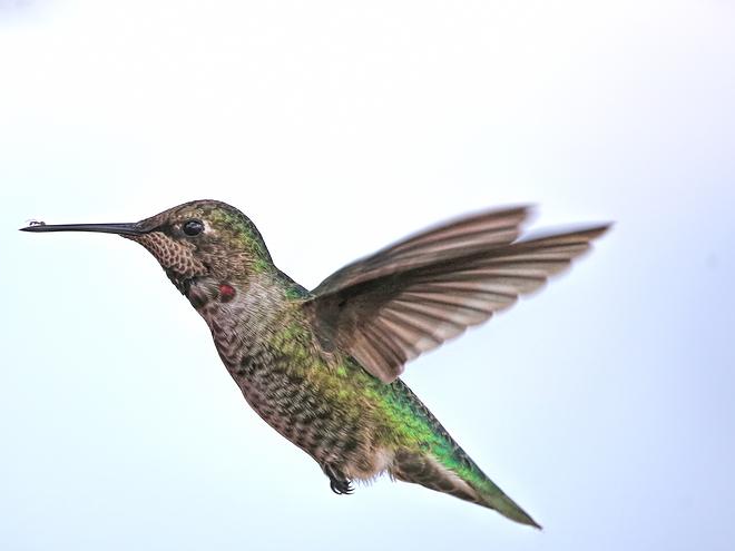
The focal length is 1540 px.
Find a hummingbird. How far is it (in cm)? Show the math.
Pixel: (351, 328)
Edges: (26, 230), (542, 284)
Size in the image = √((542 − 26)² + (284 − 230)²) = 519 px
Actual size ≈ 8.3 cm
Distance from the camera = focal length × actual size ÷ size in the image = 1540 × 8.3 ÷ 519 = 24.6 cm
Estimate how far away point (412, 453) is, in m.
0.259
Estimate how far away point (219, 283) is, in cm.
24.6
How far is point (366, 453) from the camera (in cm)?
25.6
